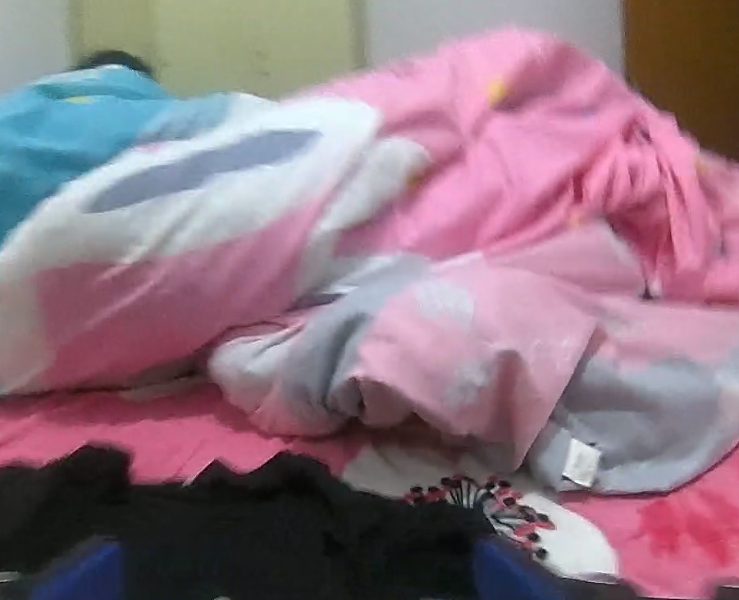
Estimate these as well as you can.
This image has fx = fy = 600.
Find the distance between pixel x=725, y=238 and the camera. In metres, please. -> 0.83
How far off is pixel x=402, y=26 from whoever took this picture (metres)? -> 2.29
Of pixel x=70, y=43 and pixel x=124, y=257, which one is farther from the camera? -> pixel x=70, y=43
